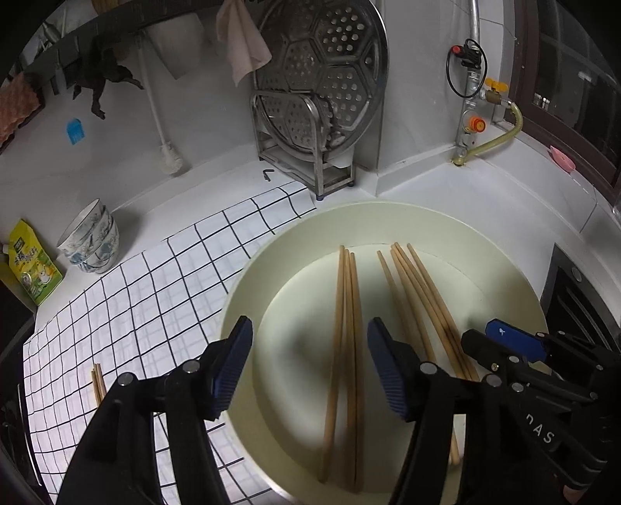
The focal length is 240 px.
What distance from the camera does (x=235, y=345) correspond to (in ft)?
0.301

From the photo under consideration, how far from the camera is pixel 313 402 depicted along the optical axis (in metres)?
0.172

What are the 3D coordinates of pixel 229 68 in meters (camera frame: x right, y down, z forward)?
(-0.154, -0.367, 0.323)

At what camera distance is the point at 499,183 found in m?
0.408

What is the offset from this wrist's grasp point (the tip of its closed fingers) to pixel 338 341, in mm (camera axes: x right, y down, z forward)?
(26, 37, 73)

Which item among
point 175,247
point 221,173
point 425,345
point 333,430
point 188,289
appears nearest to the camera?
point 333,430

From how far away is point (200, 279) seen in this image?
288 mm

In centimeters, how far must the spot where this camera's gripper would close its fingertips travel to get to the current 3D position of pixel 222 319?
7.2

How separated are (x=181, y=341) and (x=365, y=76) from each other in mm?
369

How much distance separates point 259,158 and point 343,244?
346mm

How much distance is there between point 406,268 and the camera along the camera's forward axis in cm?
24.9

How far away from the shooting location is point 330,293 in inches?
9.41

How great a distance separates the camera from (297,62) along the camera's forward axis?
10.43 inches

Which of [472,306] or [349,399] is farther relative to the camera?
[472,306]

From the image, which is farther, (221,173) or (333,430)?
(221,173)

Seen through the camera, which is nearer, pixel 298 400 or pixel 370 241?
pixel 298 400

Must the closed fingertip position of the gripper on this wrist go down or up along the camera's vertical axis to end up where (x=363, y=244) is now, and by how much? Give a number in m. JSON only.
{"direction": "up", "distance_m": 0.054}

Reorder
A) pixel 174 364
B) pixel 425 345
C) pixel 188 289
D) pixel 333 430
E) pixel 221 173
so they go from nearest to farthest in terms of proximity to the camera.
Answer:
pixel 333 430 < pixel 425 345 < pixel 174 364 < pixel 188 289 < pixel 221 173

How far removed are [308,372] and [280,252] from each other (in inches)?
4.42

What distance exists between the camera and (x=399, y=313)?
0.717 ft

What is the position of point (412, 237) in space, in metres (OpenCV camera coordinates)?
(0.121, -0.028, 0.261)

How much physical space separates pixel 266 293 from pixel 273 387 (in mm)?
89

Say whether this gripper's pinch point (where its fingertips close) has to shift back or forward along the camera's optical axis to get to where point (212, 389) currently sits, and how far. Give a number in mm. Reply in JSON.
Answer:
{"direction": "back", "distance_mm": 64}

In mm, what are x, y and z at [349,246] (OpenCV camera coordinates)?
(46, -17, 271)

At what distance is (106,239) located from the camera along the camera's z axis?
10.98 inches

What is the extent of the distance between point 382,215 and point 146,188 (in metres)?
0.444

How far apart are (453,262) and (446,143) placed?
0.378m
